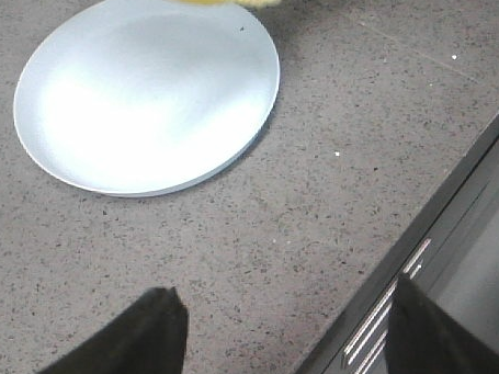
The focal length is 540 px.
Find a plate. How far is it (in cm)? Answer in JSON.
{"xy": [142, 98], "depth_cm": 38.8}
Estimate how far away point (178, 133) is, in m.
0.370
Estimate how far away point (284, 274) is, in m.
0.317
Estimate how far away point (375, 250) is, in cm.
32.0
